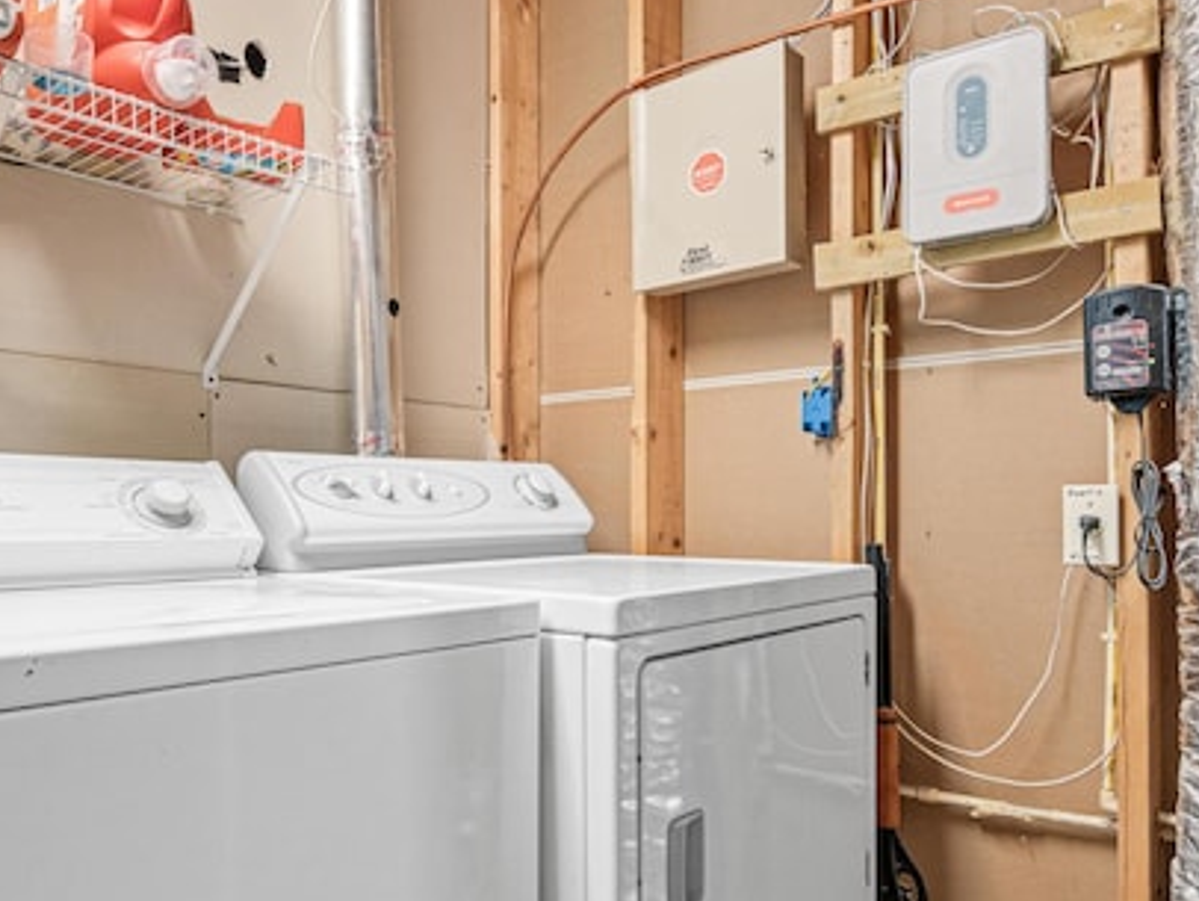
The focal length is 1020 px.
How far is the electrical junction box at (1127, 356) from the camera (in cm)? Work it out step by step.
Opposite edges: (1134, 284), (1134, 412)
Physical span ≈ 19.7 cm
Span in the image = 412 − 284 = 128 px
Depth = focal length × physical span / span in the image = 1020 × 19.7 / 128 = 157.0 cm
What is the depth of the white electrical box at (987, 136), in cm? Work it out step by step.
Opposite edges: (980, 38), (980, 238)
Physical span ≈ 34.5 cm
Span in the image = 238 − 38 = 200 px
Depth = focal length × physical span / span in the image = 1020 × 34.5 / 200 = 175.9 cm
